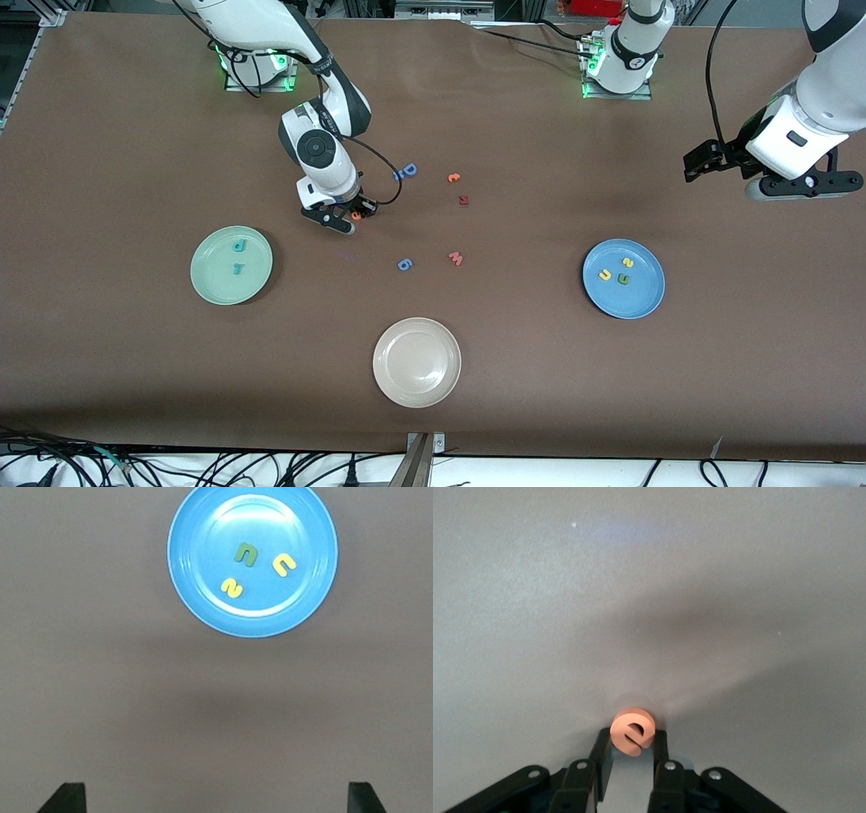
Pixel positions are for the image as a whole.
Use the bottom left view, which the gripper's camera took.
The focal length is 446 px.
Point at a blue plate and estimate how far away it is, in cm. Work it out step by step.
Position in the image: (198, 590)
Edges: (167, 551), (338, 551)
Size in the image = 338 - 167 = 171 px
Physical size: about 19.8 cm
Depth = focal length * physical size / size in the image = 446 * 19.8 / 171 = 51.6 cm
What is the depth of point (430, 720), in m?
0.57
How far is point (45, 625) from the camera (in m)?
0.56
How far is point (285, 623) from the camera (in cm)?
53.4
